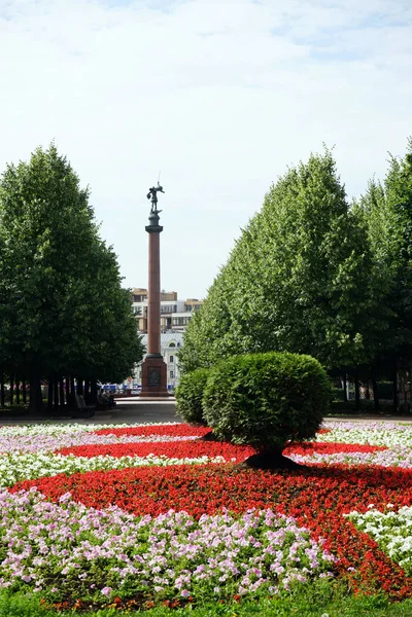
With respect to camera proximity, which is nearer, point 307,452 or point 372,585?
point 372,585

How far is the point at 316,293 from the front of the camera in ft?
121

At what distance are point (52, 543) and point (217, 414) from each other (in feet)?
17.1

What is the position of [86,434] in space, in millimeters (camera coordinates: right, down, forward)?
(-3771, 3965, 23375)

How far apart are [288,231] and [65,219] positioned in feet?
39.2

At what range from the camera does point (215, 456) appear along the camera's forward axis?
1597 cm

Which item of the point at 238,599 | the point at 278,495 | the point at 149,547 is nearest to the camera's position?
the point at 238,599

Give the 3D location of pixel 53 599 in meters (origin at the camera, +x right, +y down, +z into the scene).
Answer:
(-1.45, 2.75, 7.04)

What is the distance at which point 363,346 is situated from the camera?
35.1 metres

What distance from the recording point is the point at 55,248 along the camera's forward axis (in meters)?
38.6

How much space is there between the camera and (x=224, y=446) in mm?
17609

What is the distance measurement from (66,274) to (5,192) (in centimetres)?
575

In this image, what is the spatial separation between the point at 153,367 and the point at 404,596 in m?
61.3

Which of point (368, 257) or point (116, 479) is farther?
point (368, 257)

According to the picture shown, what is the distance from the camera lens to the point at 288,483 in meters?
11.1

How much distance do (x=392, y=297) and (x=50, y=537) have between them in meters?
33.3

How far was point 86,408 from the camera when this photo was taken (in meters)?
39.9

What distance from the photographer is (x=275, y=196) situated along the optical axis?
4903 cm

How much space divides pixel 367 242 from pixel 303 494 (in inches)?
1152

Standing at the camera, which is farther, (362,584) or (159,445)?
(159,445)

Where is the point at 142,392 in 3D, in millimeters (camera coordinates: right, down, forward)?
(-5711, 7569, 67062)

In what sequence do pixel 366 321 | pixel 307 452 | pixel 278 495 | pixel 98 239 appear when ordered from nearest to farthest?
pixel 278 495 → pixel 307 452 → pixel 366 321 → pixel 98 239

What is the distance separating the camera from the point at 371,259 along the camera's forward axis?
37750mm
